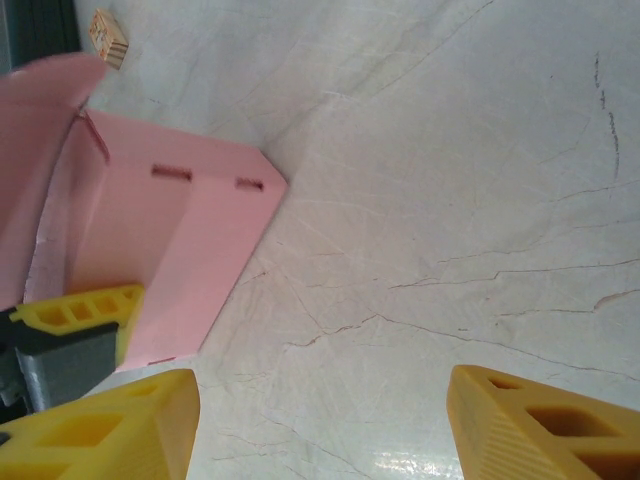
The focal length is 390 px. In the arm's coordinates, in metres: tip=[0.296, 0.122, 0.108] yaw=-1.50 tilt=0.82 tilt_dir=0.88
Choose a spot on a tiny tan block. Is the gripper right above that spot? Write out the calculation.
Tiny tan block: pixel (110, 42)
Going straight down, the gripper lands at: (461, 333)
Error right in the picture: about -0.303 m
Error up in the picture: about 0.241 m
Picture right, in the arm's axes = (cos(yaw), sin(yaw)) = (cos(-1.50), sin(-1.50)) = (0.071, -0.997)
Picture up, in the arm's axes = (-sin(yaw), cos(yaw)) = (0.997, 0.071)
Move = error right * picture right + error up * picture up = -0.303 * (0.071, -0.997) + 0.241 * (0.997, 0.071) = (0.219, 0.319) m
New position = tip + move = (0.296, 0.122) + (0.219, 0.319) = (0.515, 0.441) m
Length of the move = sqrt(0.219^2 + 0.319^2) = 0.387 m
Lined up (within 0.02 m)? 0.387 >= 0.02, so no
